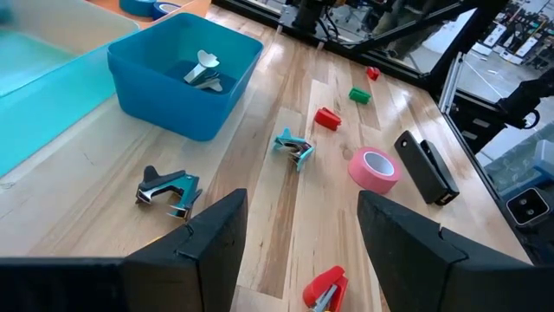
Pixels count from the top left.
Query: If the right half of the photo were blacked out, could you still see the pink tape at (374, 169)?
a: yes
b: no
Result: b
Query: Someone facing the camera is told to glance toward the pink tape at (374, 169). With 12 o'clock straight ahead, should they glance nearer 3 o'clock or 9 o'clock?
a: 3 o'clock
b: 9 o'clock
Result: b
Query: Which side of the photo, bottom or top, should a crop start from so that the pink tape at (374, 169) disappears before the red stapler at (327, 120)?
a: top
b: bottom
Result: b
